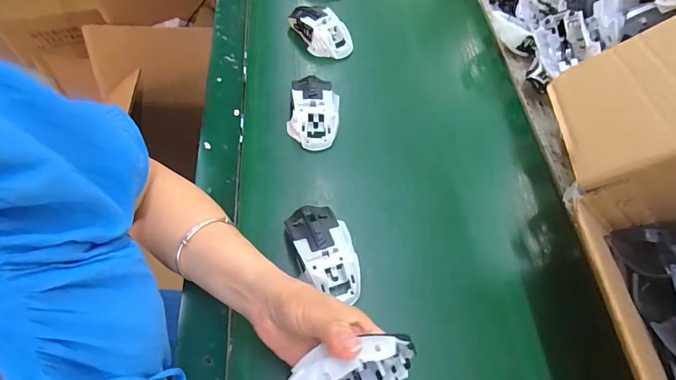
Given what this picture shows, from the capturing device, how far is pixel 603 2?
551 mm

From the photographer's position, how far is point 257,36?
60.0 cm

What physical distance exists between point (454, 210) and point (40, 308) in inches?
15.94

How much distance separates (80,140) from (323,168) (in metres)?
0.281

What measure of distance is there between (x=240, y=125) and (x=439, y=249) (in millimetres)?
293

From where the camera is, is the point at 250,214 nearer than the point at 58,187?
No

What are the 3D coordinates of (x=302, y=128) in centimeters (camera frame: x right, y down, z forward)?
(-4.5, -7.8, 49.3)

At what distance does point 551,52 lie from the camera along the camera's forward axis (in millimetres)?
569

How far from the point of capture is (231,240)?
14.55 inches

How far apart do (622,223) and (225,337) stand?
404 millimetres

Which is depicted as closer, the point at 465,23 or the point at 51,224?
the point at 51,224

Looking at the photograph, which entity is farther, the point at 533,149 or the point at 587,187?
the point at 533,149

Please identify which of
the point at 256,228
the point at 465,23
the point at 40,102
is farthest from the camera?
the point at 465,23

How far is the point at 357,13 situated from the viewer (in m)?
0.893

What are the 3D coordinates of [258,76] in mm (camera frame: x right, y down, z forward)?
(-114, -162, 556)

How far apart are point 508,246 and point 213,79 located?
444mm

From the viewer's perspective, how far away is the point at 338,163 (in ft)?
1.659

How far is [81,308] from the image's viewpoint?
23.4 cm

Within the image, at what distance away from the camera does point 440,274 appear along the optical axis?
1.455 ft

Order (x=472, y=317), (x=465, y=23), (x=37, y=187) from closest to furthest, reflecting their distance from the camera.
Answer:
(x=37, y=187) < (x=472, y=317) < (x=465, y=23)

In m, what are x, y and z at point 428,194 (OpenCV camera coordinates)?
(0.113, 0.006, 0.489)

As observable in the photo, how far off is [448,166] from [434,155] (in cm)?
2.4

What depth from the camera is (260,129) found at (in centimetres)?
50.5
